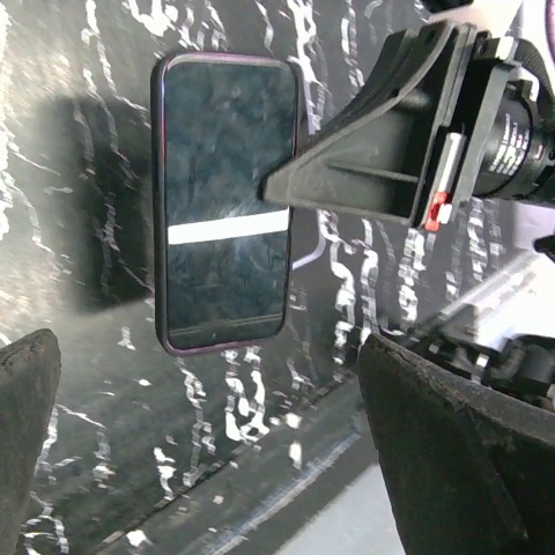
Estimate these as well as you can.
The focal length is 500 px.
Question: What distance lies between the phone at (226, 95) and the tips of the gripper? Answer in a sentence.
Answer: The fingertips are 13.4 cm from the phone.

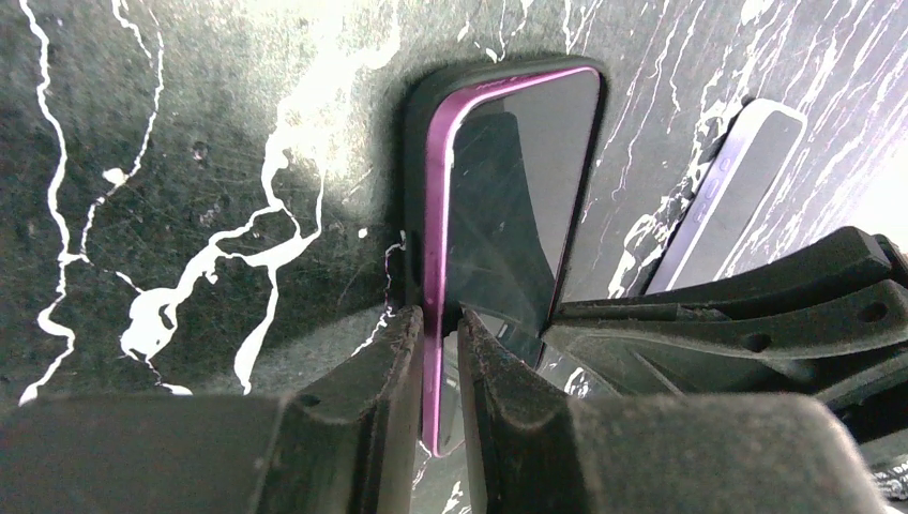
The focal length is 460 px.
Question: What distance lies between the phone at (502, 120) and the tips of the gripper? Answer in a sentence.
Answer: The fingertips are 6.3 cm from the phone at (502, 120).

